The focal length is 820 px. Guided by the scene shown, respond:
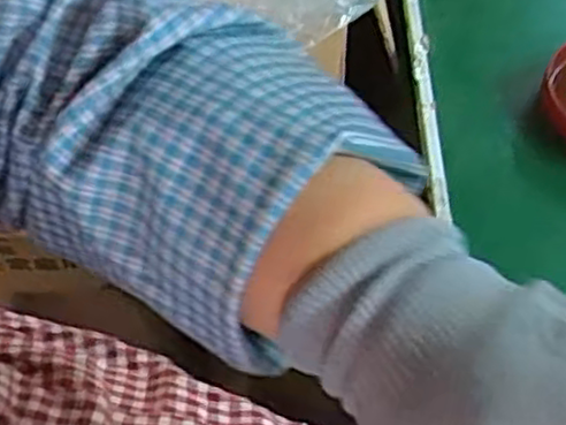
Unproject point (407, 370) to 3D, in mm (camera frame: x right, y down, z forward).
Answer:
(30, 38, 202)

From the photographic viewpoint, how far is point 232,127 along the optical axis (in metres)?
0.239

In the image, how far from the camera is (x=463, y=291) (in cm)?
21.7

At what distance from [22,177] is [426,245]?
13.9cm

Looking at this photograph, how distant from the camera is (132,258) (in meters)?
0.263

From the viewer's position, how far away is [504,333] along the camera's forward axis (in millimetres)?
199

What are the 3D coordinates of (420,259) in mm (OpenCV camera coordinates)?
(37, 13, 223)

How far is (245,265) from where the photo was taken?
9.10 inches

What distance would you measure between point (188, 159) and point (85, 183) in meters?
0.036

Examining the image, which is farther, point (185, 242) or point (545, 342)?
point (185, 242)

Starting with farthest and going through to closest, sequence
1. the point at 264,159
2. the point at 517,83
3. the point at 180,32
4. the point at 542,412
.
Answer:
the point at 517,83, the point at 180,32, the point at 264,159, the point at 542,412

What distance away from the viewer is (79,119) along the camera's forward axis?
0.252m

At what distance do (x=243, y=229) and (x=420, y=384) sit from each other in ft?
0.217

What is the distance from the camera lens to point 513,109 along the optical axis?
0.636 m

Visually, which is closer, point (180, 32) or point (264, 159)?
point (264, 159)

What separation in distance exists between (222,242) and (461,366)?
0.077 meters

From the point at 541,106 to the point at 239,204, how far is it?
1.452ft

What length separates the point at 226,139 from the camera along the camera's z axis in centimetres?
23.8

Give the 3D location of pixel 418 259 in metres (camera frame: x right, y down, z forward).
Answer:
(0.036, 0.013, 0.222)

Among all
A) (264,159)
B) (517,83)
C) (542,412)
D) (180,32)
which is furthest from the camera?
(517,83)

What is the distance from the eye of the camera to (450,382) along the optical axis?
195 mm

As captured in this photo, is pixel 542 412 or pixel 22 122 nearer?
pixel 542 412

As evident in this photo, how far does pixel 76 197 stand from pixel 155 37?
5.6 cm
